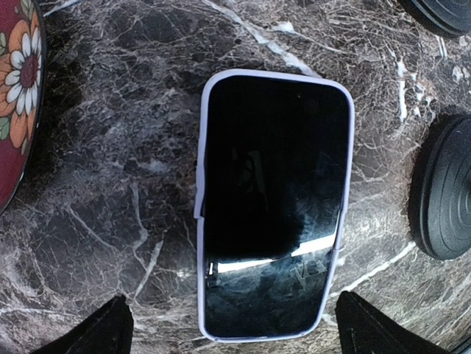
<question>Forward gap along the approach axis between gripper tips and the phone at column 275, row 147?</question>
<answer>0.048 meters or so.</answer>
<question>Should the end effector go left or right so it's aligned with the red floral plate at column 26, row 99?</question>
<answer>left</answer>
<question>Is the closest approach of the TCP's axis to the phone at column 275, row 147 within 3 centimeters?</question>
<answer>no</answer>
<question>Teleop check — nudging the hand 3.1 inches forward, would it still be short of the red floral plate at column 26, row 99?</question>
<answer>no</answer>
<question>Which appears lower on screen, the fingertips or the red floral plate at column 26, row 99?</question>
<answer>In the image, the fingertips appear lower than the red floral plate at column 26, row 99.</answer>
